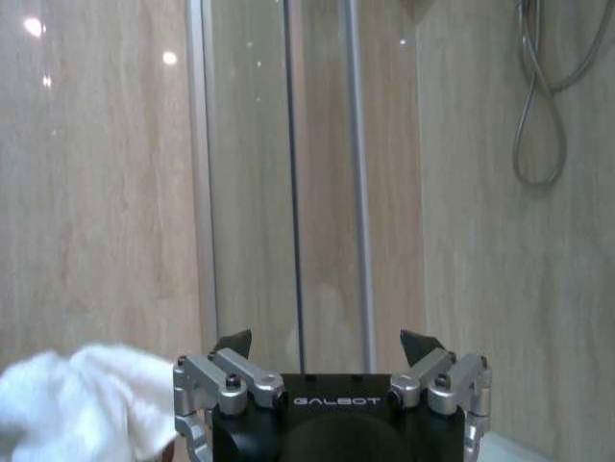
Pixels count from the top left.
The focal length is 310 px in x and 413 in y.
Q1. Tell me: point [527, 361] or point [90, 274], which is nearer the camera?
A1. Point [90, 274].

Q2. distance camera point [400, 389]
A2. 4.9 inches.

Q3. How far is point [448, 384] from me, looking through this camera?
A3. 5.1 inches.

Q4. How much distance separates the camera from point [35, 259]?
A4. 23.2 inches.

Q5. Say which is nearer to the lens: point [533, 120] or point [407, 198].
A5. Point [533, 120].

